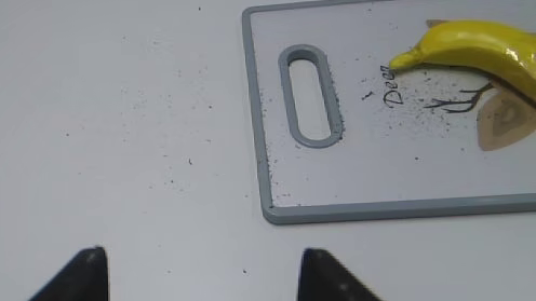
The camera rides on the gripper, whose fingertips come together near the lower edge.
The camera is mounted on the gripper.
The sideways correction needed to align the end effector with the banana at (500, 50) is 0.225 metres to the right.
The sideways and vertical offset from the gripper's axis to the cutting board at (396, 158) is 0.142 metres to the right and 0.069 metres down.
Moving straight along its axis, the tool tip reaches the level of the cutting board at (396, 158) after 0.257 metres.
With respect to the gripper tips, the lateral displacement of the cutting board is 0.142 metres to the right.
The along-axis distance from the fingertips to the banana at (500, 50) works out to 0.300 metres.
